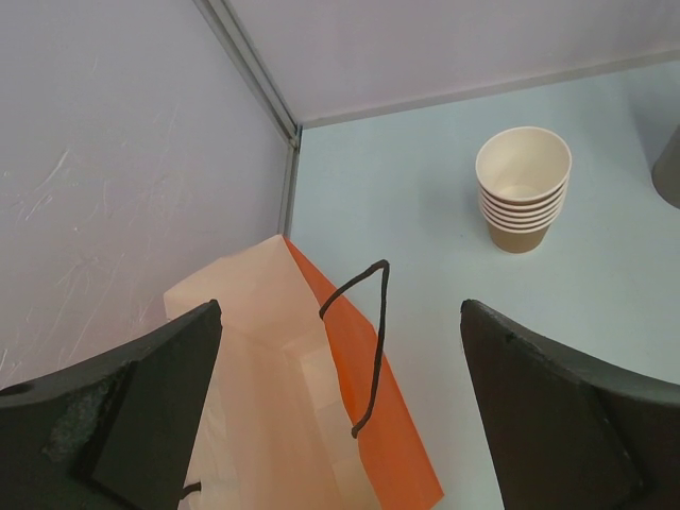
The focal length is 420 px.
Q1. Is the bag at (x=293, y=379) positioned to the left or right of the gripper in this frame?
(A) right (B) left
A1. B

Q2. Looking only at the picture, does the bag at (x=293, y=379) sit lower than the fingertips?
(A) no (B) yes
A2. B

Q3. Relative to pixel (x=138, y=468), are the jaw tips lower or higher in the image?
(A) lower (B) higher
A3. B

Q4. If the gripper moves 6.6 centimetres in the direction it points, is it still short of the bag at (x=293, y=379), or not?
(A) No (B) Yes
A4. B

